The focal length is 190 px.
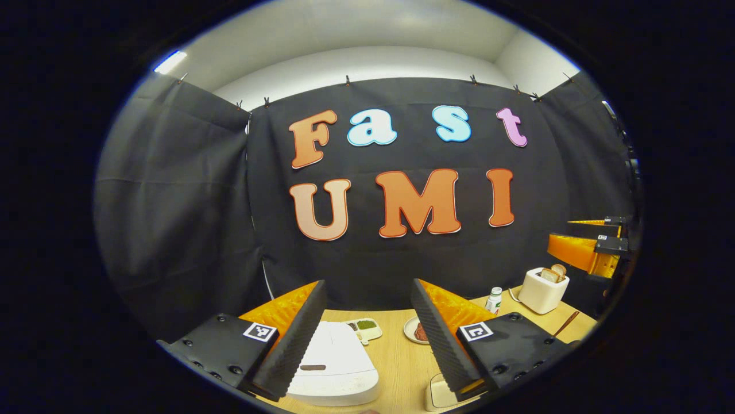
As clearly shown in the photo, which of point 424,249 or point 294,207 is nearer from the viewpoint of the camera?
point 424,249

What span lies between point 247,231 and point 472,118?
1.399m

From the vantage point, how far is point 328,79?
0.932 m

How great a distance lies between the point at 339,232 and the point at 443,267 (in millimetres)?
514

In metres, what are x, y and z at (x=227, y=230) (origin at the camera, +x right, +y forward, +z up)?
(-0.698, 0.710, -0.120)

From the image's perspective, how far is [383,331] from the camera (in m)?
0.543

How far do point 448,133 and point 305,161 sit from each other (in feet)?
2.419

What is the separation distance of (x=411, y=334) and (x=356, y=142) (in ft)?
3.122

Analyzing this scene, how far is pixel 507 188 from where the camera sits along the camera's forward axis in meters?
0.707

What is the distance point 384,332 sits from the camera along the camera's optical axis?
0.533 metres

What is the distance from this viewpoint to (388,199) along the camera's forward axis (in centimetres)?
79.1

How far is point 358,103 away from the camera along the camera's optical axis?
84.6 cm

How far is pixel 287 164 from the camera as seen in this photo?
0.903 m

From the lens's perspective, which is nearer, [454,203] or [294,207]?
[454,203]

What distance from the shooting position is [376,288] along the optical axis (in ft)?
2.624

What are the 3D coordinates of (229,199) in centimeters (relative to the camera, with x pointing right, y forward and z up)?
(-71.8, 75.0, 5.3)

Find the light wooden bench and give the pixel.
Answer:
(402,368)
